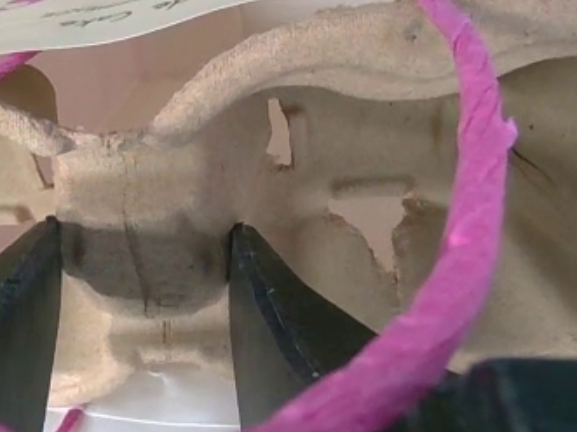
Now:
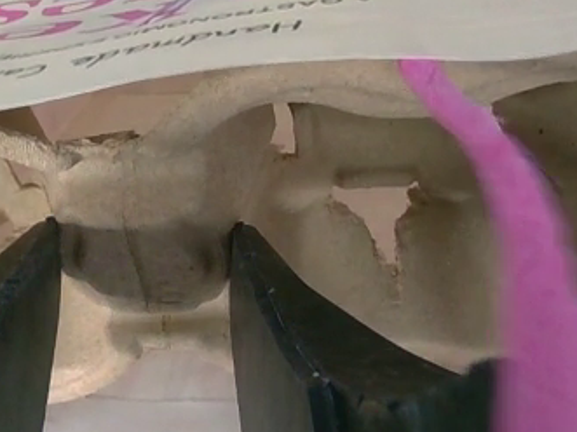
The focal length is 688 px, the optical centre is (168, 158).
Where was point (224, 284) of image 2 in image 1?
on the gripper
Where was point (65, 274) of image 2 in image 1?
on the gripper
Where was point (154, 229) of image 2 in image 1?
moved
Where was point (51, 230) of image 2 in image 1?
on the gripper
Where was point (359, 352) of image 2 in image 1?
on the gripper
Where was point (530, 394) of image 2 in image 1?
on the gripper
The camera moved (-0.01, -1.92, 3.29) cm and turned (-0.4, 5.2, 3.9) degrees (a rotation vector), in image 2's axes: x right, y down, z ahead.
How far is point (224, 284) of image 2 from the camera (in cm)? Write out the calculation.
Match in image 1: it moves with the camera, so can't triangulate
Estimated depth ≈ 10.7 cm
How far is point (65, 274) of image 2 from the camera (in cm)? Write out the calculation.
Match in image 1: it moves with the camera, so can't triangulate
Estimated depth ≈ 11.2 cm
